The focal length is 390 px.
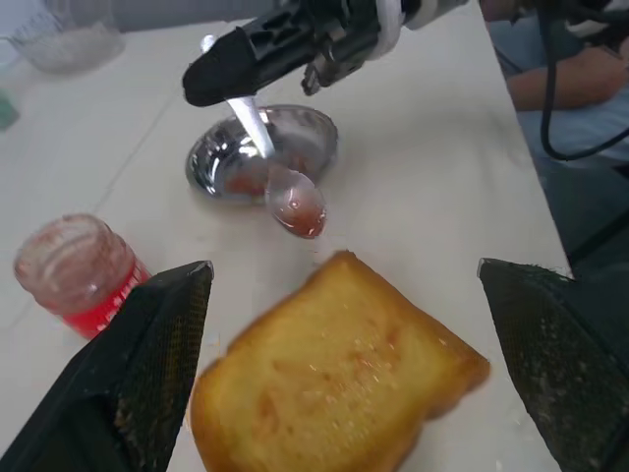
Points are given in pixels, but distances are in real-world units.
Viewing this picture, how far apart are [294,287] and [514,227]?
158 mm

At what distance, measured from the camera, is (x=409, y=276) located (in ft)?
0.83

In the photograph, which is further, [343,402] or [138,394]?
[343,402]

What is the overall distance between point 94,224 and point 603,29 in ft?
1.05

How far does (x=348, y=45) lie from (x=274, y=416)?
191 mm

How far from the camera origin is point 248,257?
28.7 cm

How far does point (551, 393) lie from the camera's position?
0.233ft

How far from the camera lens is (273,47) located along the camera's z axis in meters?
0.19

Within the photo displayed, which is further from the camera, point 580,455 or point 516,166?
point 516,166

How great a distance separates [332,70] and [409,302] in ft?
0.45

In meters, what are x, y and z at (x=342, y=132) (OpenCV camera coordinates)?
(0.028, -0.103, 0.375)

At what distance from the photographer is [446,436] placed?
19.0 centimetres

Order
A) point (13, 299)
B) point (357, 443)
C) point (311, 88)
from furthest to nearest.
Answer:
point (13, 299)
point (311, 88)
point (357, 443)

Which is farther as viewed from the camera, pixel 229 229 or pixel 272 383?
pixel 229 229

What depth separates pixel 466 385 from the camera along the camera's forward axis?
0.19 m

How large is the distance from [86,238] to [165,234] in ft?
0.35

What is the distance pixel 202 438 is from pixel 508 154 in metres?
0.30

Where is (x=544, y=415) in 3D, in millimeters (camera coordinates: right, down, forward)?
(45, 35, 74)

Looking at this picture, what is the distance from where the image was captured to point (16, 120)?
1.728ft

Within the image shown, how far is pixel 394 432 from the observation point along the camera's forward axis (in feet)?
0.58

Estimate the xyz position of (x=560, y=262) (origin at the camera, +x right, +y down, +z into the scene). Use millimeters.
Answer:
(157, 15, 243)

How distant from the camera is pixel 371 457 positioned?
0.559ft

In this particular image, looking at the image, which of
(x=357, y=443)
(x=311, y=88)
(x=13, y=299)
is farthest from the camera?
(x=13, y=299)
